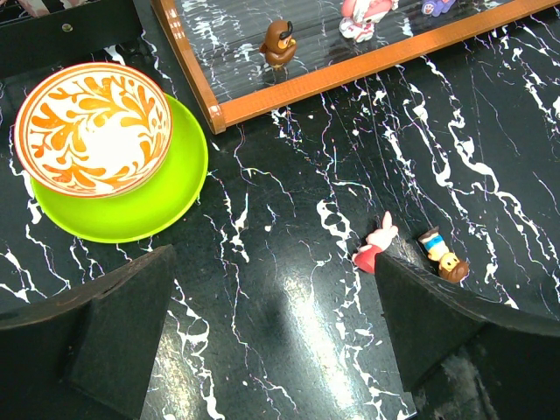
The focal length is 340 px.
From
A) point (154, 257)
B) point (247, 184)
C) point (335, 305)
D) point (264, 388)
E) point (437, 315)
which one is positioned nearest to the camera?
point (437, 315)

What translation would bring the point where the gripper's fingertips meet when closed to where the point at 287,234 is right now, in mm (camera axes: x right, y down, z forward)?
(8, 1, 167)

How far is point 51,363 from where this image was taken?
0.066 m

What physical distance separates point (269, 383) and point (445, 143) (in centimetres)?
29.4

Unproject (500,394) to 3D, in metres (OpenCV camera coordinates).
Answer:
(0.044, 0.037, 0.068)

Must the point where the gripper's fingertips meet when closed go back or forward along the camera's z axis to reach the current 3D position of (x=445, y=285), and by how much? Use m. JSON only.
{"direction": "back", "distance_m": 0.047}

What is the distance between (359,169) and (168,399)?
0.266 meters

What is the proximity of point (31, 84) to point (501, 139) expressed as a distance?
1.598 ft

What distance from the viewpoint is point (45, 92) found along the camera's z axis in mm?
265

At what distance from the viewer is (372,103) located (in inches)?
14.27

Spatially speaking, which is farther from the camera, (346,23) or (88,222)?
(346,23)

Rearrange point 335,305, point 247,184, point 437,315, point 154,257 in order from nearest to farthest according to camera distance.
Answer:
point 437,315
point 154,257
point 335,305
point 247,184

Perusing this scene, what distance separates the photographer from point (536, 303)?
32.4cm

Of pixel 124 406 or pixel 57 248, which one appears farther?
pixel 57 248

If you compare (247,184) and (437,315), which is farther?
(247,184)

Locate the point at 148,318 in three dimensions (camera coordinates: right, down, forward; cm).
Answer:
(-4.6, 3.6, 11.7)

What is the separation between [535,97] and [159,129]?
16.20 inches

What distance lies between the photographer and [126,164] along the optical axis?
0.978 ft

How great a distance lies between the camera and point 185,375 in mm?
277

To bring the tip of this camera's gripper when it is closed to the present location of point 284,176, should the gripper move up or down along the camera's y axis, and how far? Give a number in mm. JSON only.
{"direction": "up", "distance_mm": 55}

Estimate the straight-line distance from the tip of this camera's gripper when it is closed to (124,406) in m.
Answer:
0.076

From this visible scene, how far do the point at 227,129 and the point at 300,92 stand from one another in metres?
0.080

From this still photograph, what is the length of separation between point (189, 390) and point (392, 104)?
337 millimetres

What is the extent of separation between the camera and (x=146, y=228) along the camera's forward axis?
292mm

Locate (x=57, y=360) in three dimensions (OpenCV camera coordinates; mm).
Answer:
(-45, 30, 68)

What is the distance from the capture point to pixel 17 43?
0.281 m

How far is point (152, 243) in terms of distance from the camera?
0.988ft
